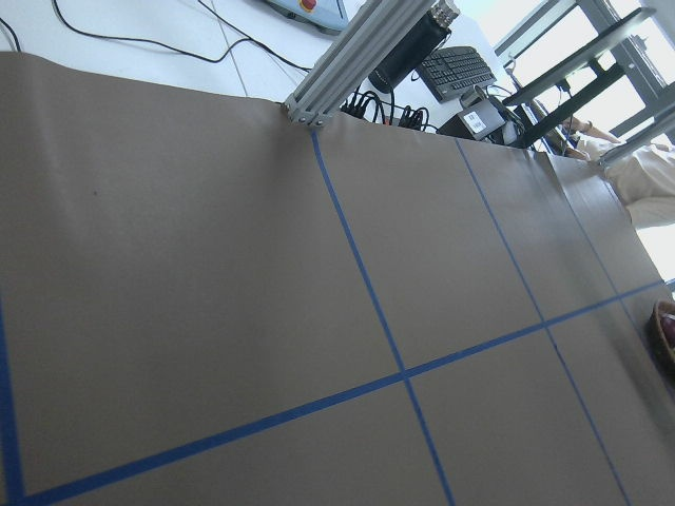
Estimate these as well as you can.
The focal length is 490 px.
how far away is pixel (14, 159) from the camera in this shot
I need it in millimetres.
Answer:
The range from the camera to pixel (14, 159) is 423 millimetres.
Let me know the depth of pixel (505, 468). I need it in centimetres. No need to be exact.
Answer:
The range from the camera to pixel (505, 468) is 63 centimetres.
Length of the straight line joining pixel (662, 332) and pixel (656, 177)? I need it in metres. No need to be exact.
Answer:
Taking depth into account, pixel (662, 332) and pixel (656, 177) are 1.25 metres apart.
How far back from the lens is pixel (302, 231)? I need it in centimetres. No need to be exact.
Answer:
In camera coordinates, pixel (302, 231) has a depth of 60 centimetres.
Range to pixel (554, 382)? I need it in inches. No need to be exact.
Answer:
The camera sees pixel (554, 382) at a depth of 31 inches.
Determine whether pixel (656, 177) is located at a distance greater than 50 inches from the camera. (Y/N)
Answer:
Y
